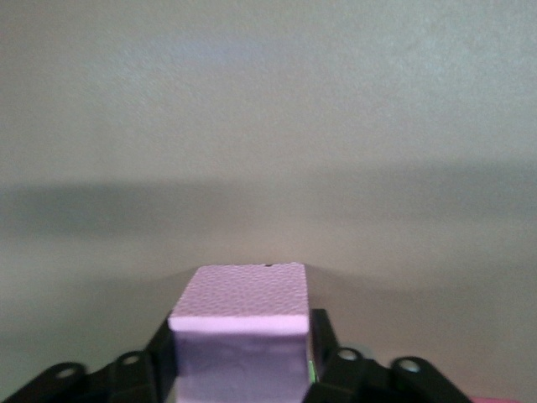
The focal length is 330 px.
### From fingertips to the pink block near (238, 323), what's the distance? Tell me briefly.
Right now, the pink block near (238, 323) is 0.04 m from the gripper tips.

